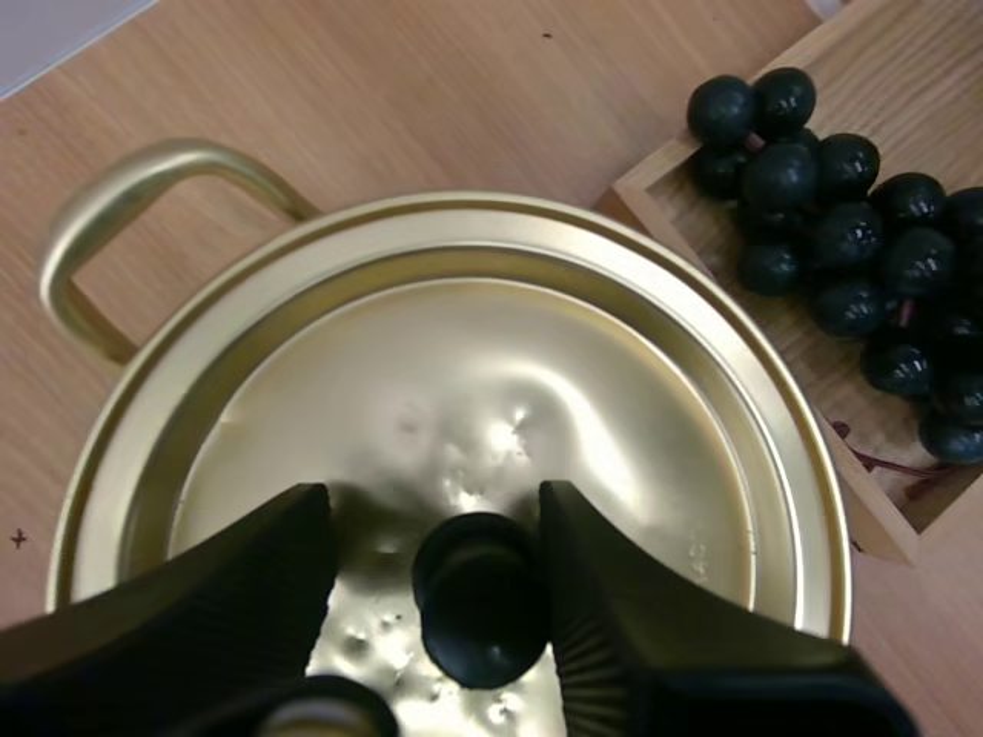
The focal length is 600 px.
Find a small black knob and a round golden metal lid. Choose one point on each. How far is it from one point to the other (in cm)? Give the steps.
Small black knob: pixel (479, 601), depth ≈ 10.5 cm
Round golden metal lid: pixel (463, 370), depth ≈ 13.2 cm
Gap in the image plane ≈ 4.1 cm
Depth gap = 13.2 - 10.5 = 2.7 cm
Total distance = √(gap in the image plane² + depth gap²) = √(4.1² + 2.7²) = 4.9 cm
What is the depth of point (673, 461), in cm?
13.7
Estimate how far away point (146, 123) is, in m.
0.200
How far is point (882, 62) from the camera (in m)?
0.224
